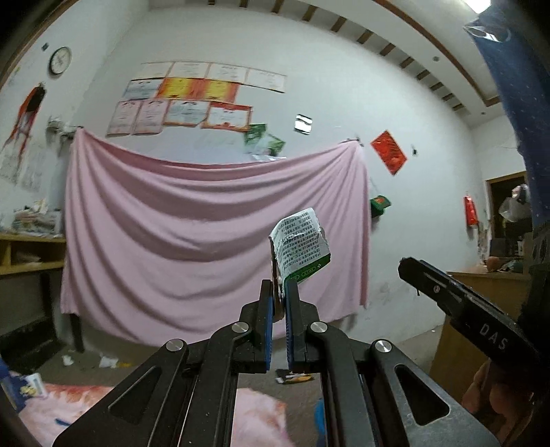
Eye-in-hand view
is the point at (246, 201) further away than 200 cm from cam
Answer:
no
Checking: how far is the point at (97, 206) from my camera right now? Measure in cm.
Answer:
80.1 cm
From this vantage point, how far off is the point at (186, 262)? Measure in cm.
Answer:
96.8 cm
